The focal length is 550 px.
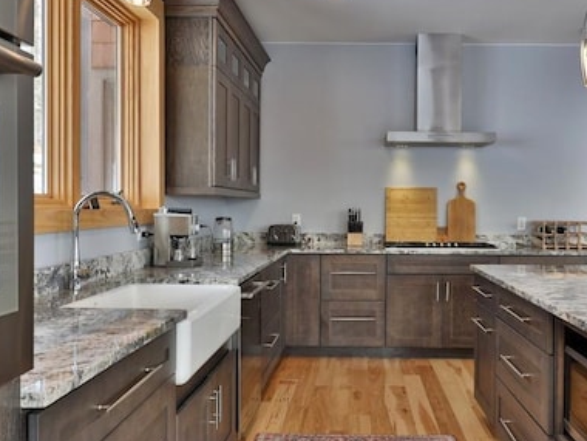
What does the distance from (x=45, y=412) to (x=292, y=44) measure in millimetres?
4361

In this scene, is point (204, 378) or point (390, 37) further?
point (390, 37)

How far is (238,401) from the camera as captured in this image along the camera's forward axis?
8.81 ft

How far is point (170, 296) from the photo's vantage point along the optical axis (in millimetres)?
2452

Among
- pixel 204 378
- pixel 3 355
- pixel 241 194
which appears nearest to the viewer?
pixel 3 355

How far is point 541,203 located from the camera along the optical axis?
188 inches

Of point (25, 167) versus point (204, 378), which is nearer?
point (25, 167)

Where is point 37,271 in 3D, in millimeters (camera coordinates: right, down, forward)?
(-953, 189, 2161)

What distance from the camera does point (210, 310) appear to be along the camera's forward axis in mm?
2007

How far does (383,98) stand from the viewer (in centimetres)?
487

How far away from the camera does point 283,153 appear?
4971 mm

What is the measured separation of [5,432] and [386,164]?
13.9 ft

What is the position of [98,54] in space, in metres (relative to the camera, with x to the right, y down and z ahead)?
(-1.02, -0.87, 2.96)

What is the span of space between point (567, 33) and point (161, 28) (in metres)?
3.27

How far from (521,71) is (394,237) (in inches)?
74.1

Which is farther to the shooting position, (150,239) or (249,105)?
(249,105)

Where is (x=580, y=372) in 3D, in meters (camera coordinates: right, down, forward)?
(0.94, 0.50, 1.73)

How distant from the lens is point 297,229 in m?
4.92

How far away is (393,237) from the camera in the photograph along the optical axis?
190 inches

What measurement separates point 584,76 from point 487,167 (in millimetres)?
2458

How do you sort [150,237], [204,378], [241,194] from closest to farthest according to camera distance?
[204,378] < [150,237] < [241,194]

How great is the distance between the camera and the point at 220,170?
357 cm

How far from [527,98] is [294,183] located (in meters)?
2.24
